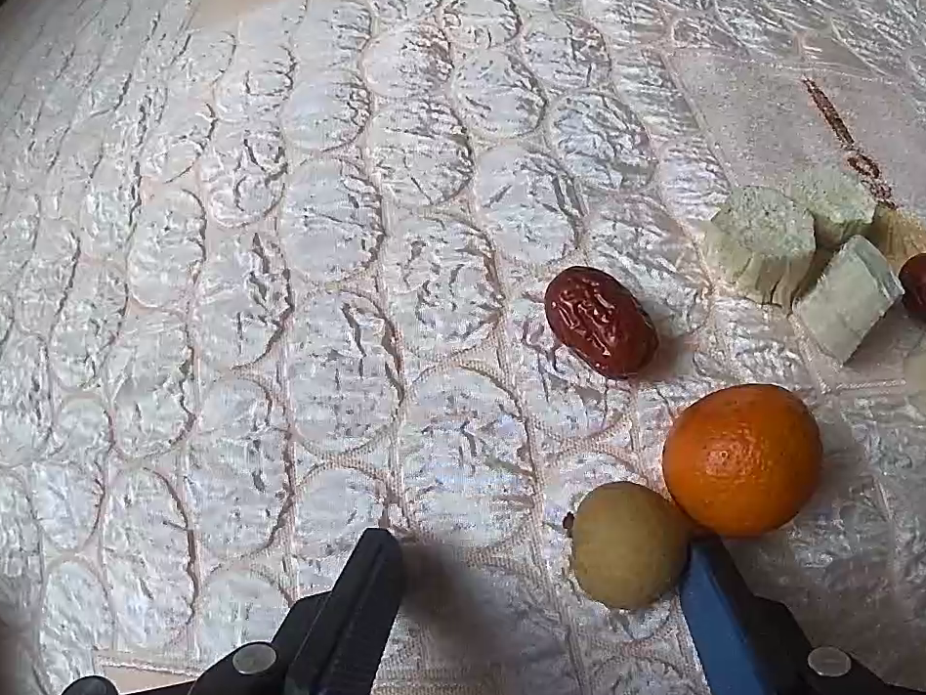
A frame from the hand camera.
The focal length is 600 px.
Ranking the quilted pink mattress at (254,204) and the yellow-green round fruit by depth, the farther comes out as the quilted pink mattress.
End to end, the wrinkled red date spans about 2.8 cm.
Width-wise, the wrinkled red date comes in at 1.9 cm.
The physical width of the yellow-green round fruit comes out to 2.5 cm.
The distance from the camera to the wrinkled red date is 12.8 cm.
